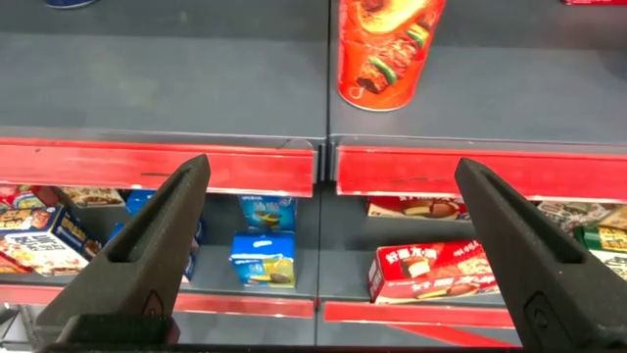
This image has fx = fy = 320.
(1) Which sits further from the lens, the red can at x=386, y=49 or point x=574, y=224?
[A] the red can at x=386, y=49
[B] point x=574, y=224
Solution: B
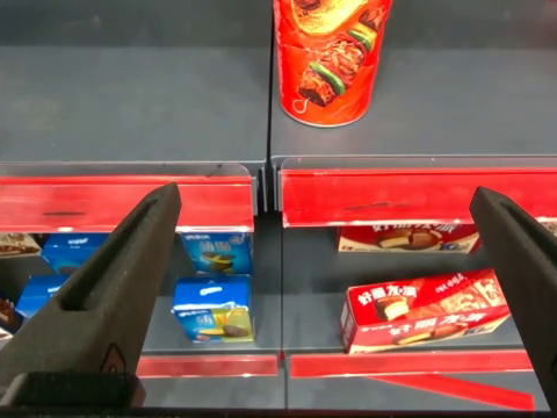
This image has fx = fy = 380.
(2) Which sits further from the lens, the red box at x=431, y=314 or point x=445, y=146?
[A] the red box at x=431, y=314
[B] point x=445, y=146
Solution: A
